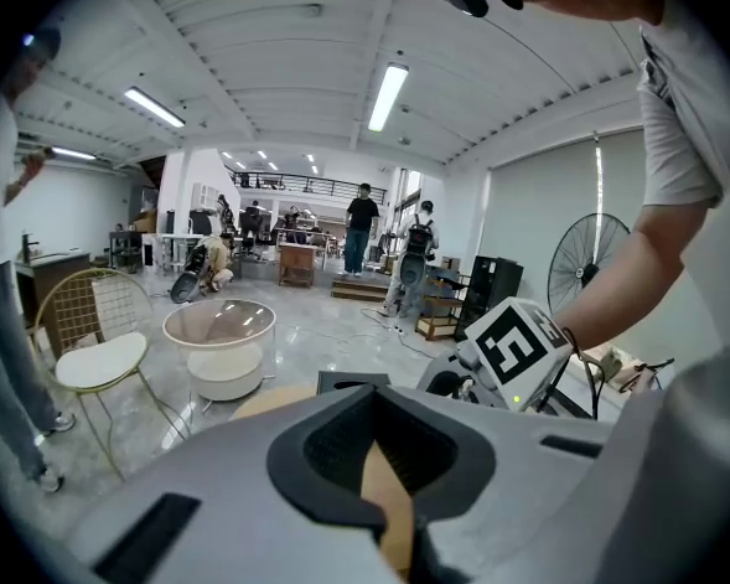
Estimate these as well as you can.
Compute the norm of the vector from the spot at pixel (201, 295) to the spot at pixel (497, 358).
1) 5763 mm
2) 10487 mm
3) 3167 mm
3
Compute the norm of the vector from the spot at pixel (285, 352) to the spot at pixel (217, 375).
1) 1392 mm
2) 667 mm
2
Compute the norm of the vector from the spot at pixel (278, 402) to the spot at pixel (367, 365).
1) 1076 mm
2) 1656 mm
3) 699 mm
1
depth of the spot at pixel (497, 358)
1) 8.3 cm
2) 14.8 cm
2
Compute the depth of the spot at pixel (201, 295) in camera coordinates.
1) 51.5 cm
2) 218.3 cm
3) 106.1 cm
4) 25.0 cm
2
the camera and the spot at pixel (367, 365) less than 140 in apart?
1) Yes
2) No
1
